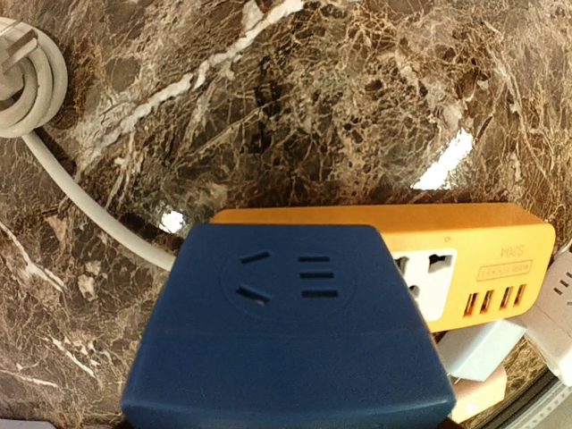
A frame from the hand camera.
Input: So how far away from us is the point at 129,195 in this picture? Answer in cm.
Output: 12.7
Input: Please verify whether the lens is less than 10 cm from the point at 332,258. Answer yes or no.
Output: yes
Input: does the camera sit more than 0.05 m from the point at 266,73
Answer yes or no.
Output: yes
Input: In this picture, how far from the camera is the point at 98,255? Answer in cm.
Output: 13.7
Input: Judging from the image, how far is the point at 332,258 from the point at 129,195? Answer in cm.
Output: 9.8
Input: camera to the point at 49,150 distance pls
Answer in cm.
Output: 11.9
